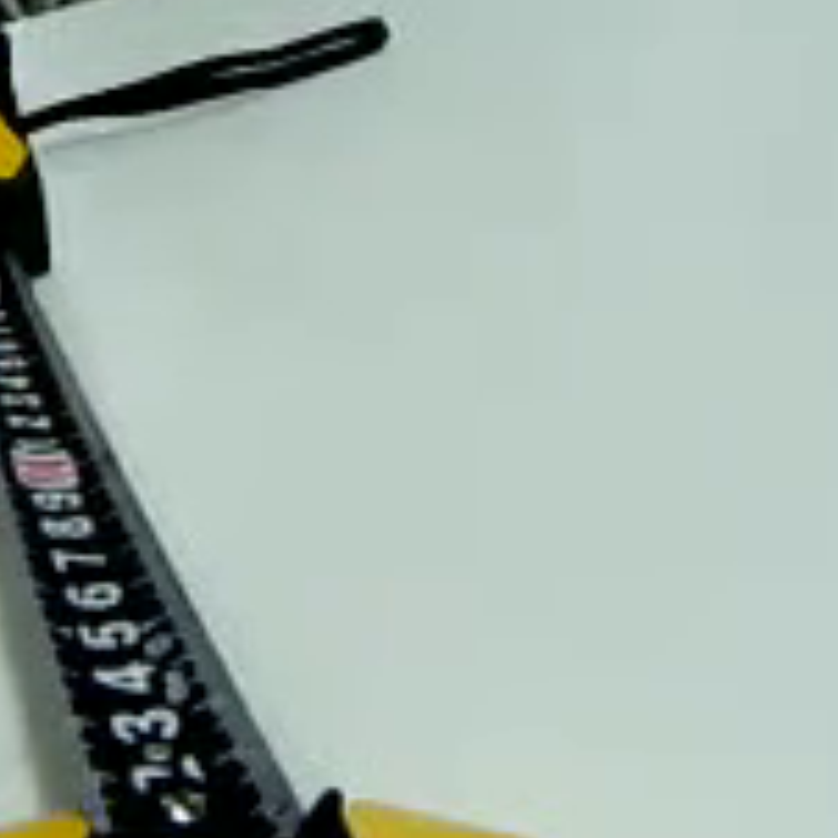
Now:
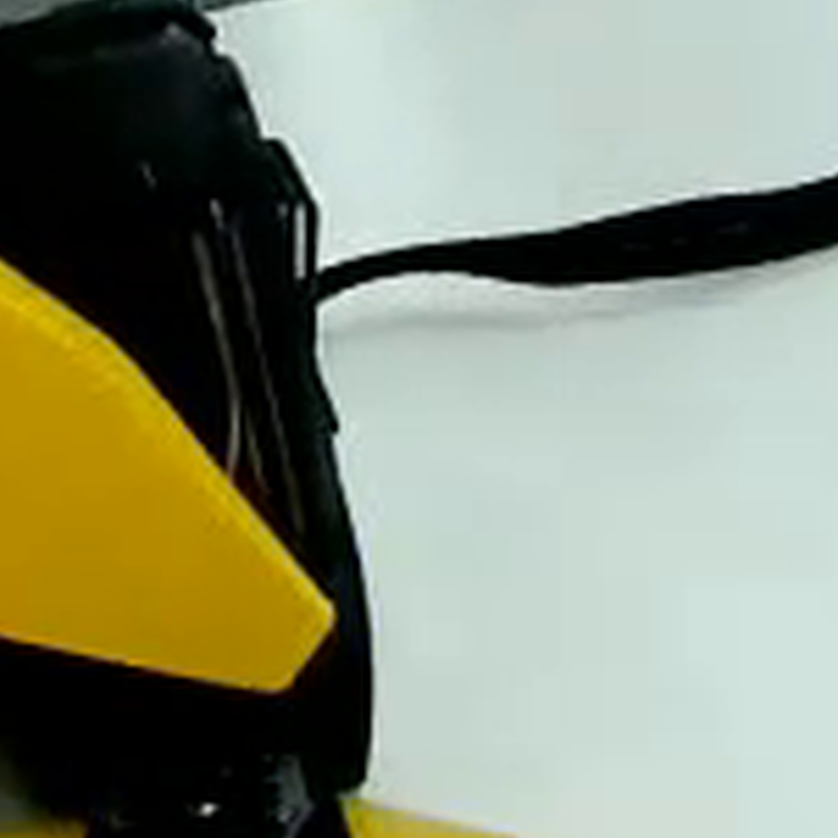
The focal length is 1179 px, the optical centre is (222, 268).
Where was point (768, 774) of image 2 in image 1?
[234, 226]
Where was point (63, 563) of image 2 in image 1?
out of view
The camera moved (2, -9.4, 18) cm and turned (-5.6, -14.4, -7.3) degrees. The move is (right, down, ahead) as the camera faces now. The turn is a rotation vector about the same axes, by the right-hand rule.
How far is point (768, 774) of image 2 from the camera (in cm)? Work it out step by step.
Same point in image 1: (234, 226)
Lens distortion: too large to triangulate
Depth by eye ≈ 11.7 cm
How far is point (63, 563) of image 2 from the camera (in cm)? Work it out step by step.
Same point in image 1: out of view, so can't triangulate
Depth by eye ≈ 10.3 cm
